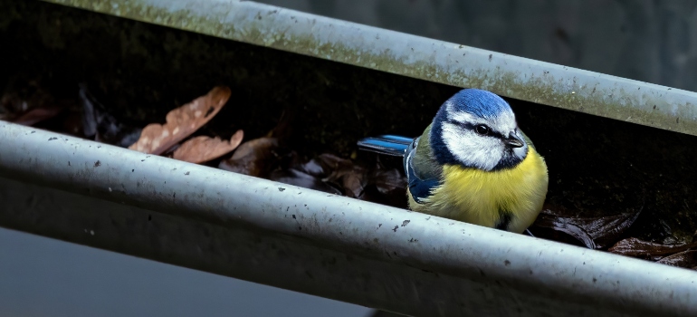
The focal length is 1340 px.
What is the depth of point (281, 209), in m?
0.508
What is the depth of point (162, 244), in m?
0.539
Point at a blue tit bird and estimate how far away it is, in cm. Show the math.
Position in the image: (471, 165)
Edges: (362, 139), (545, 194)
Span in pixels = √((545 - 362)² + (194 - 139)²) = 191 px
True span ≈ 8.6 cm
Distance from the camera = focal length × true span / span in pixels = 1340 × 8.6 / 191 = 60.3 cm
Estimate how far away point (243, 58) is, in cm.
68.9
